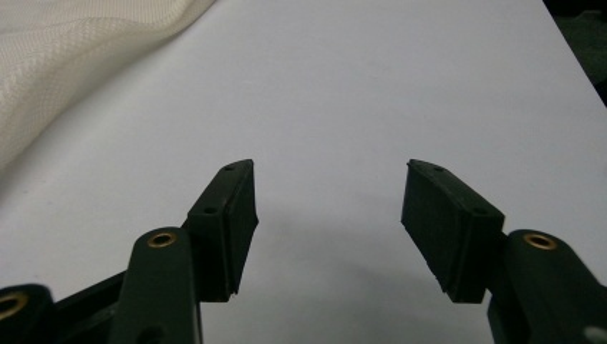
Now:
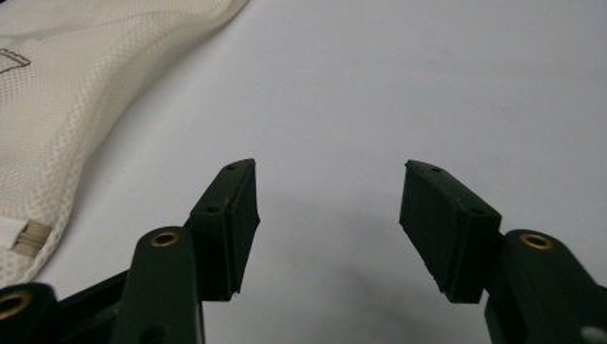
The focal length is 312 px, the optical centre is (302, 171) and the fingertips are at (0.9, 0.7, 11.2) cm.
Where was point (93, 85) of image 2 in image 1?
[13, 88]
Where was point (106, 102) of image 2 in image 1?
[29, 107]
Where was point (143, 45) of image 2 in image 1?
[78, 50]
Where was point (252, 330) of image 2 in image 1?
out of view
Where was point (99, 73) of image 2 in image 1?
[21, 76]
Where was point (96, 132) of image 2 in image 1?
[14, 138]
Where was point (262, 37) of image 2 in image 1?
[212, 49]
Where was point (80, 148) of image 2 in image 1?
out of view
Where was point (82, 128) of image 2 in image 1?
out of view
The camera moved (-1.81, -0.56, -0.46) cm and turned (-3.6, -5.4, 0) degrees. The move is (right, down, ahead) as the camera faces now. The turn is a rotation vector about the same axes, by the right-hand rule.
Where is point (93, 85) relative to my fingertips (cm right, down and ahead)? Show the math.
Match in image 1: (13, 88)
Lens distortion: small
Corrected for the turn = (13, 88) rotated by (3.6, 5.4, 0) degrees = (59, 74)
Shift in x = 59 - 93 = -34 px
Pixels from centre = 59 - 302 = -243 px
Depth = (focal length * move right - pixels from centre * move ahead) / shift = (312 * (-1.81) - (-243) * (-0.46)) / (-34) = (-564.72 - 111.78) / (-34) = -676.5 / (-34) = 19.9 cm
Right of the camera: about -13.5 cm
Down from the camera: about -5.6 cm
From the fingertips = (right, down, depth) - fingertips = (-13.5, -5.6, 19.9) - (0.9, 0.7, 11.2) = (-14.4, -6.3, 8.7) cm
Between the fingers? no
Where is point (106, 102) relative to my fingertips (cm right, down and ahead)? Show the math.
Match in image 1: (29, 107)
Lens distortion: small
Corrected for the turn = (29, 107) rotated by (3.6, 5.4, 0) degrees = (74, 92)
Shift in x = 74 - 106 = -32 px
Pixels from centre = 74 - 302 = -228 px
Depth = (focal length * move right - pixels from centre * move ahead) / shift = (312 * (-1.81) - (-228) * (-0.46)) / (-32) = (-564.72 - 104.88) / (-32) = -669.6 / (-32) = 20.9 cm
Right of the camera: about -13.3 cm
Down from the camera: about -4.7 cm
From the fingertips = (right, down, depth) - fingertips = (-13.3, -4.7, 20.9) - (0.9, 0.7, 11.2) = (-14.2, -5.4, 9.7) cm
Between the fingers? no
